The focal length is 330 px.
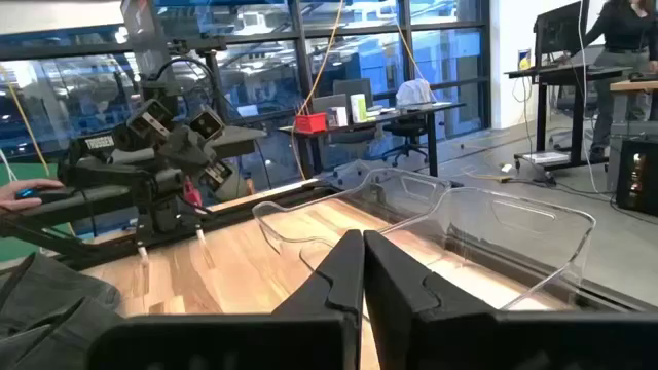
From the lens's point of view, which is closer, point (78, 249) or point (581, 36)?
point (78, 249)

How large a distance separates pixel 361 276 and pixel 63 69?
13.181ft

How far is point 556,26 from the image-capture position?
2782 millimetres

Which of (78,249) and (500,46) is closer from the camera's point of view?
(78,249)

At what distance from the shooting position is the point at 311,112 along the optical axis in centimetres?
257.5

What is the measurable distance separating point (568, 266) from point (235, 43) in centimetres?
372.5

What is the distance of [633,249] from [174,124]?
7.846ft

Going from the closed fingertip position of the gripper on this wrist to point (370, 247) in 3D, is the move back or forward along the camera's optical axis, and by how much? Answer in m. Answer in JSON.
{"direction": "back", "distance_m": 0.020}

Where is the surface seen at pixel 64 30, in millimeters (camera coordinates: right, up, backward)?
(-2439, 1405, -2984)

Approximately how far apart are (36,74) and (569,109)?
16.437 feet

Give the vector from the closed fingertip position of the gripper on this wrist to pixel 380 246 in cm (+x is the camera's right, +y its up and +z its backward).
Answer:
(0.2, 0.2, 1.9)

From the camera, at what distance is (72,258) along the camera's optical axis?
62.4 cm

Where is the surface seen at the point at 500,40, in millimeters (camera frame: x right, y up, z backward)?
(2423, 2131, -4858)

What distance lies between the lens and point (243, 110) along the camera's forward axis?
363.4 cm

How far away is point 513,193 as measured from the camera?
2801 mm

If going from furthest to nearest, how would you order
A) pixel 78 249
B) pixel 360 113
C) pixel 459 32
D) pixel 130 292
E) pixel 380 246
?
pixel 459 32 → pixel 360 113 → pixel 78 249 → pixel 130 292 → pixel 380 246

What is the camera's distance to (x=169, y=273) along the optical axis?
552mm

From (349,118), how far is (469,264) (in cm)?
221.3

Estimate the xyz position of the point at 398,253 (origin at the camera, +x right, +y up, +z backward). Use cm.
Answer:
(1.6, -1.7, -8.6)

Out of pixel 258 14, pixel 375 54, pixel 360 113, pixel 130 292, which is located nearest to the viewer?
pixel 130 292

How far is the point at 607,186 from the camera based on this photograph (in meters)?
2.63

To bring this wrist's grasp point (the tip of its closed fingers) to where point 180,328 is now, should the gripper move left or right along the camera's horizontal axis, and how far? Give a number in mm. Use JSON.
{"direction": "left", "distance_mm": 27}

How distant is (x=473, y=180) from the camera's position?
318.4 centimetres

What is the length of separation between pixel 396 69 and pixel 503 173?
6.449ft

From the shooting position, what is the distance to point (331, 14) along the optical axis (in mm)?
3841

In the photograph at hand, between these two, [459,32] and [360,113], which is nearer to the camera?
[360,113]

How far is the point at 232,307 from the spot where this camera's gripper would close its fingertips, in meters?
0.39
